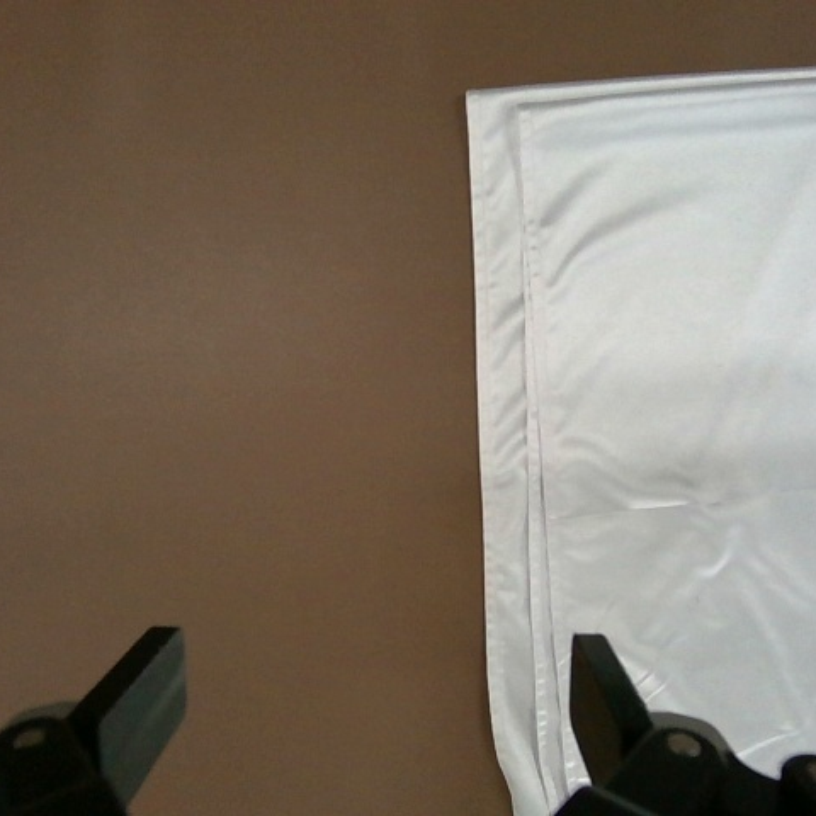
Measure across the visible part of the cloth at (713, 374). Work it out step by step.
Real size ~ 57.4 cm
Endpoints: (713, 75), (713, 723)
Apparent size = 723 - 75 = 648 px
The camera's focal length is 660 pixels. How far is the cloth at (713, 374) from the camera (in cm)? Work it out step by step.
Depth = focal length * real size / apparent size = 660 * 57.4 / 648 = 58.5 cm
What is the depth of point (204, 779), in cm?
61.8
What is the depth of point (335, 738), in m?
0.613
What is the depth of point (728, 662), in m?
0.603
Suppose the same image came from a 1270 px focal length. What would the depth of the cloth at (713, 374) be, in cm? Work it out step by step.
Depth = focal length * real size / apparent size = 1270 * 57.4 / 648 = 112.5 cm
